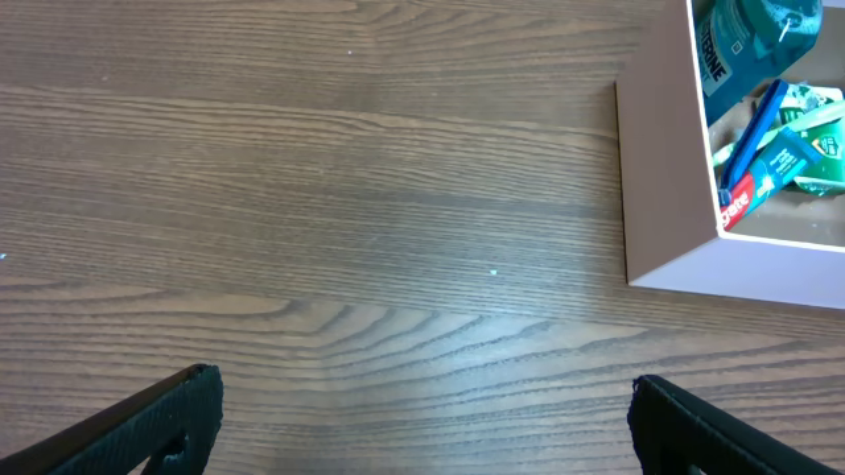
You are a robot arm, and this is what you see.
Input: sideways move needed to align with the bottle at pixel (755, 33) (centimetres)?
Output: That's 18.5 cm to the right.
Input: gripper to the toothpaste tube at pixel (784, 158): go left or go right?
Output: That's right.
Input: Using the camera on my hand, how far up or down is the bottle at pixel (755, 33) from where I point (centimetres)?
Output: Moving 7.1 cm up aligns it.
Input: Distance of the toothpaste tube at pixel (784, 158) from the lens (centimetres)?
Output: Close to 31.3 cm.
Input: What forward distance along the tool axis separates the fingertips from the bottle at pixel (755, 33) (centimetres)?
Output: 19.2 cm in the pointing direction.
